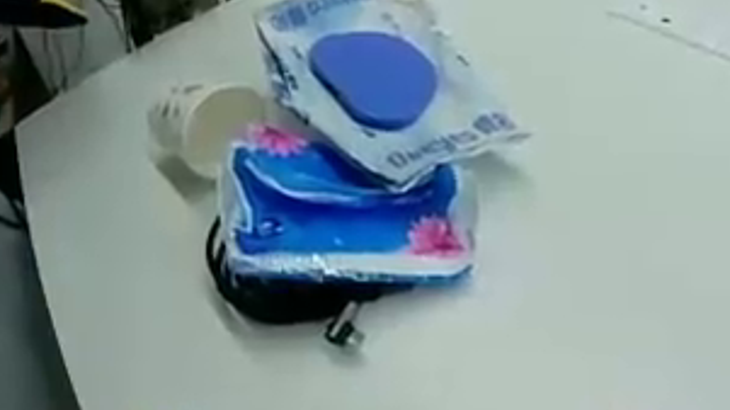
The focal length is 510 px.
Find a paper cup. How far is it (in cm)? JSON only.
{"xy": [197, 120], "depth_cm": 34.0}
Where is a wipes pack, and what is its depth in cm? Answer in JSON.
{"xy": [365, 69], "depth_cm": 35.0}
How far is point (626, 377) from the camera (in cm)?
21.4
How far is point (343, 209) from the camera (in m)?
0.28
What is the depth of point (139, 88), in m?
0.53
